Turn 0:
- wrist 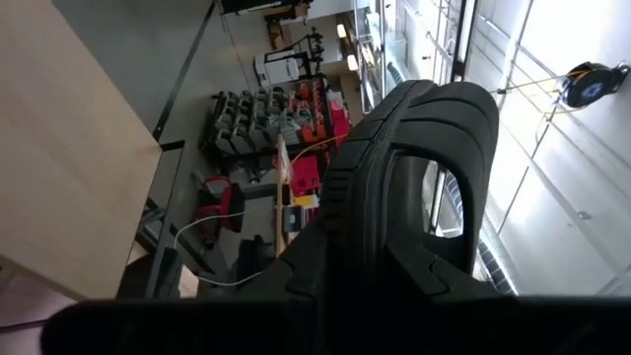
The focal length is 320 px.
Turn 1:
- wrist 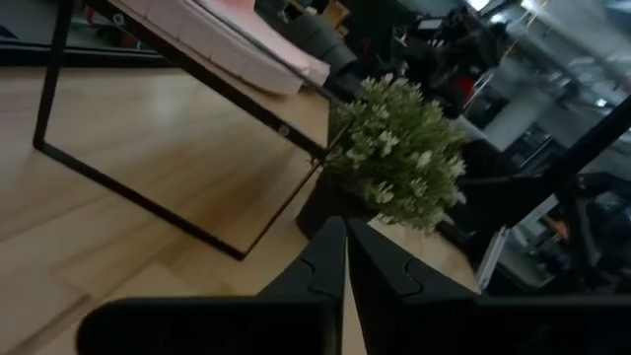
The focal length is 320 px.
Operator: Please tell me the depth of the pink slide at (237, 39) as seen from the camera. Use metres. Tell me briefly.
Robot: Around 0.23 m.
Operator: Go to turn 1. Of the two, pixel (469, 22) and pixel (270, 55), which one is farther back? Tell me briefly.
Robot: I'd go with pixel (469, 22).
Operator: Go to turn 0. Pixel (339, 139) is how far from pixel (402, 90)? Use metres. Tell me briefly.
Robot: Estimated: 2.64 m.
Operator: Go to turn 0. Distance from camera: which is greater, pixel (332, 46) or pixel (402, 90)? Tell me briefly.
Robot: pixel (332, 46)
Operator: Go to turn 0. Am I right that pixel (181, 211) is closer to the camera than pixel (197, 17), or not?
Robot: yes
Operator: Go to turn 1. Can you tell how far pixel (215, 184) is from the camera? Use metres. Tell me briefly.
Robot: Approximately 0.39 m.
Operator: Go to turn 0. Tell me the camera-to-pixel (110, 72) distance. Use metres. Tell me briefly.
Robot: Somewhere near 1.86 m.
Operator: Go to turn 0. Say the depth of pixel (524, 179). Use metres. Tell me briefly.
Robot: Pixel (524, 179) sits about 3.02 m away.
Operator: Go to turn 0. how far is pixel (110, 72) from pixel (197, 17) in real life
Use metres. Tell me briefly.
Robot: Approximately 1.88 m.
